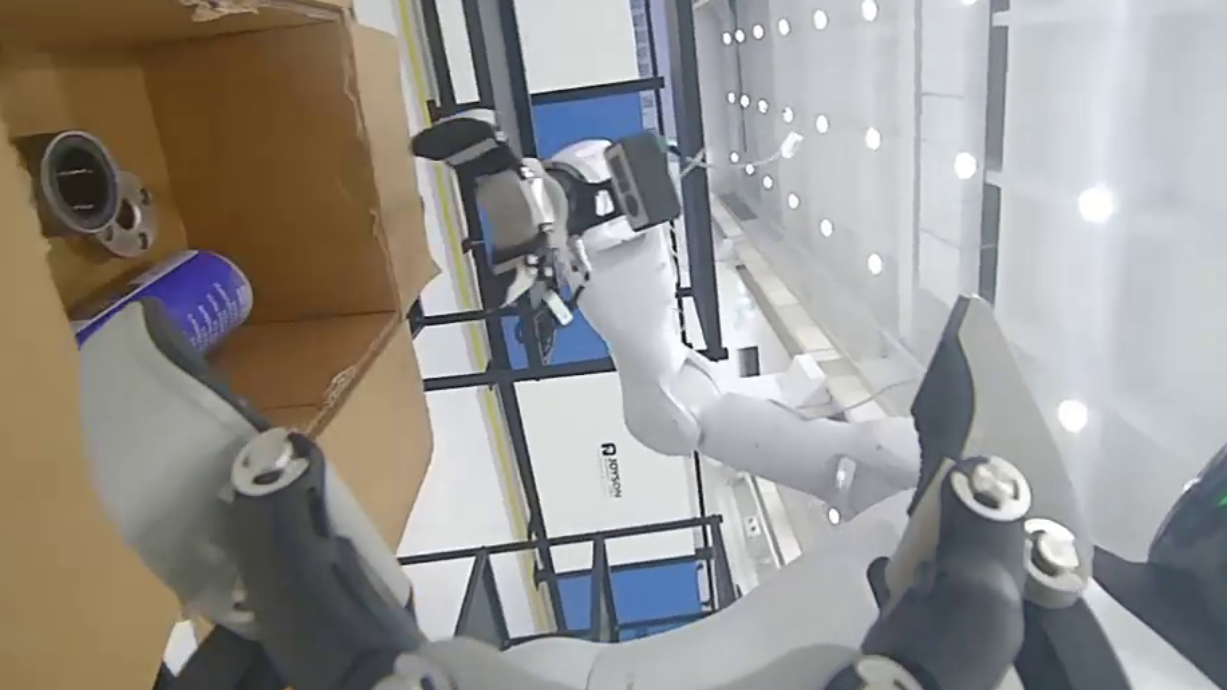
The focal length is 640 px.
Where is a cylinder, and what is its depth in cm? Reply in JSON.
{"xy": [85, 188], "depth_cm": 35.9}
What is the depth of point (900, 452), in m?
0.676
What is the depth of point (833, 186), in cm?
616.5
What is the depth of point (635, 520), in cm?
362.0
